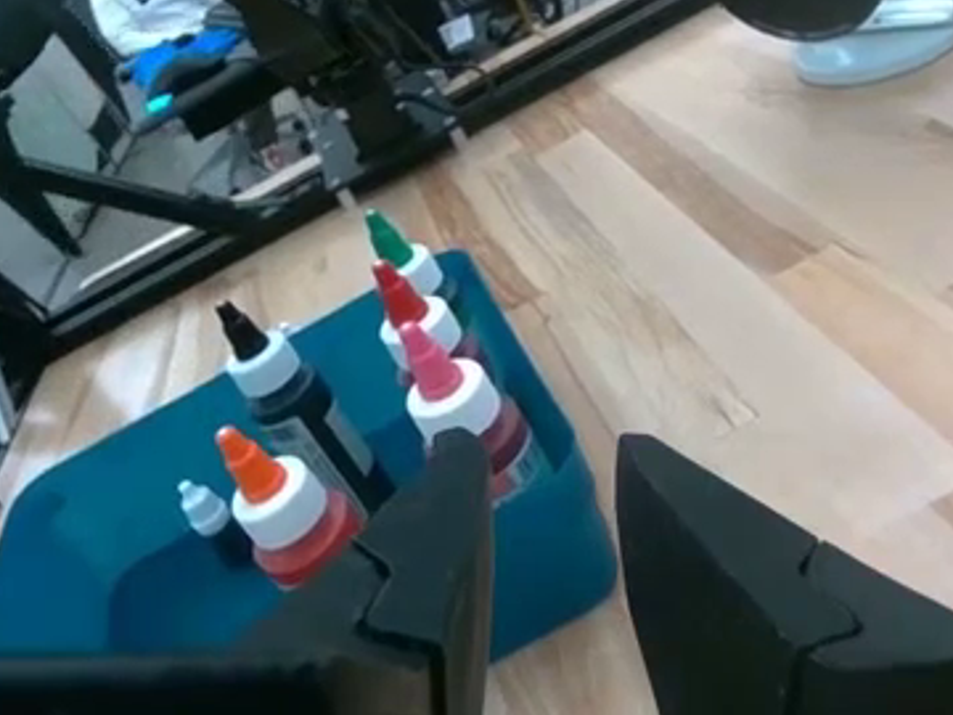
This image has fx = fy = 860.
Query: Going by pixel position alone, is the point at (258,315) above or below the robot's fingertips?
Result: above
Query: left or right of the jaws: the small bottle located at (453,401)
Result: left
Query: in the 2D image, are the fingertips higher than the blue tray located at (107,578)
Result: yes
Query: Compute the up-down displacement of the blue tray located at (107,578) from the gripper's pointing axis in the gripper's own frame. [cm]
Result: 21.5 down
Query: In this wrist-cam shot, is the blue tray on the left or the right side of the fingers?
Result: left
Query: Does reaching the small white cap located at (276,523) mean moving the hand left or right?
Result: left
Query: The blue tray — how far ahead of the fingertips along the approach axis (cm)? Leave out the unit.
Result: 25.8
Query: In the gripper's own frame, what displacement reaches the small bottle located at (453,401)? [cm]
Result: 1.6 left / 5.8 down / 13.9 forward
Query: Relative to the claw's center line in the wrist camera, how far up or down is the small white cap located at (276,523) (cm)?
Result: 9.3 down
